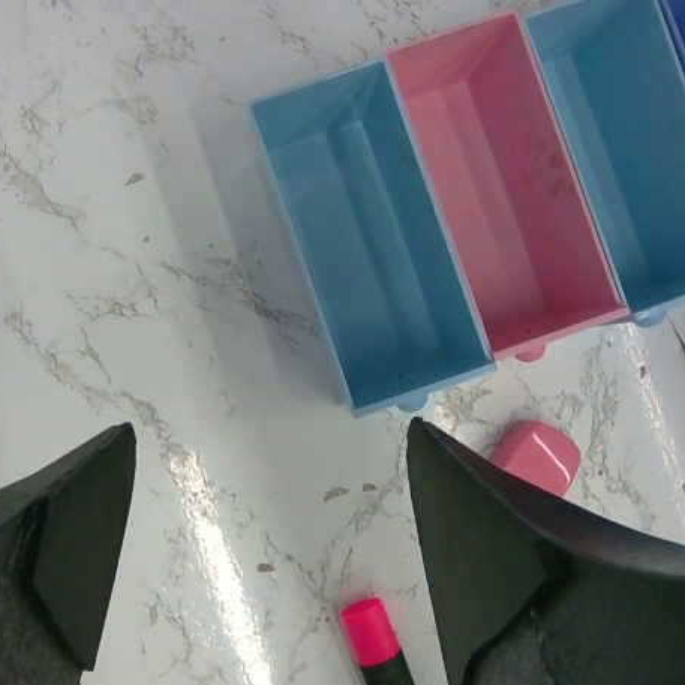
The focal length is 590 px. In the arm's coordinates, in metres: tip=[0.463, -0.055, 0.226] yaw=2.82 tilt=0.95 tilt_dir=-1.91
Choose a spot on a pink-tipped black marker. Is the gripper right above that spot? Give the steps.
Pink-tipped black marker: at (375, 643)
Spot straight below the gripper: (267, 418)
Error right in the picture ≈ 0.063 m
Error up in the picture ≈ -0.132 m
Picture right, in the arm's axes = (cos(yaw), sin(yaw)) = (cos(2.82), sin(2.82)) = (-0.949, 0.316)
Picture up, in the arm's axes = (-sin(yaw), cos(yaw)) = (-0.316, -0.949)
Move = error right × picture right + error up × picture up = 0.063 × (-0.949, 0.316) + (-0.132) × (-0.316, -0.949) = (-0.018, 0.145) m
Goal = tip + move = (0.463, -0.055) + (-0.018, 0.145) = (0.445, 0.090) m
Length of the move = √((-0.018)² + 0.145²) = 0.146 m
Lined up (within 0.02 m)? 0.146 ≥ 0.02, so no
